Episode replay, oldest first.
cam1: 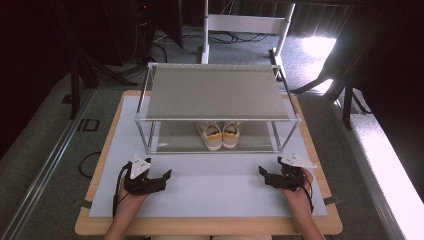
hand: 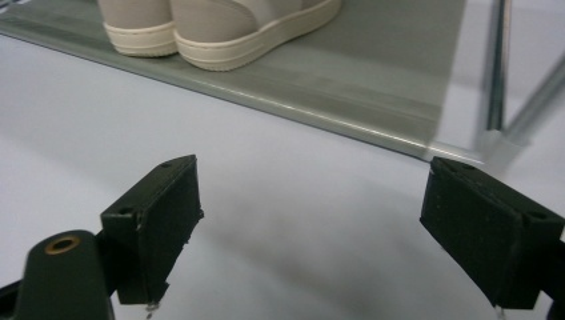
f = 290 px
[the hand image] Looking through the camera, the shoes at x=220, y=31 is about 184 mm away.
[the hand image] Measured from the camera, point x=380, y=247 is 125 mm away.
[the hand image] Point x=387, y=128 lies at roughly 163 mm from the camera.
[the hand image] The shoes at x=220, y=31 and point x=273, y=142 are 81 mm apart.
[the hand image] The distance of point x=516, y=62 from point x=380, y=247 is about 181 mm.
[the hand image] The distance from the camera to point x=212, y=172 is 156 mm.
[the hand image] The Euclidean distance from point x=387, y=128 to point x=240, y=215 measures 94 mm.
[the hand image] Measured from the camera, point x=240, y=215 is 139 mm away.
